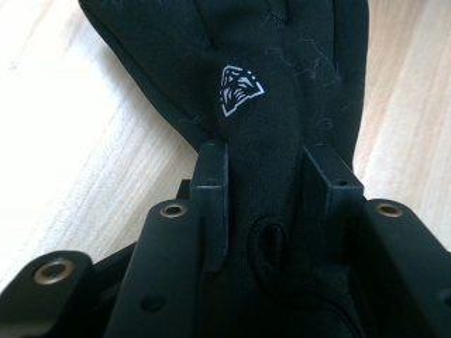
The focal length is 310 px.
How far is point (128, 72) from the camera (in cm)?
12.1
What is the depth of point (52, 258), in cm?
6.2
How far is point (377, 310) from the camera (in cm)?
6.3
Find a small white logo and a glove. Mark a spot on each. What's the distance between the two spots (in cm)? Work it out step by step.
Small white logo: pixel (241, 86), depth ≈ 10.1 cm
Glove: pixel (245, 68), depth ≈ 10.2 cm
Difference in the image plane ≈ 0.7 cm
Depth difference = 10.2 - 10.1 = 0.1 cm
Total distance = sqrt(difference in the image plane^2 + depth difference^2) = sqrt(0.7^2 + 0.1^2) = 0.7 cm
